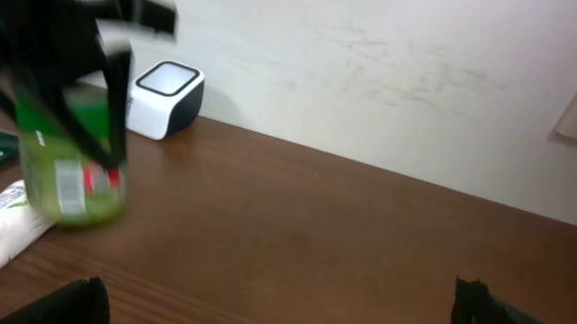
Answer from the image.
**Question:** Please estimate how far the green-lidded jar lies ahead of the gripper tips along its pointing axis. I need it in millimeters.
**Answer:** about 149 mm

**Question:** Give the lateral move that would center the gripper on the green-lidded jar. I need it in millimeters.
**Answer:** 141 mm to the left

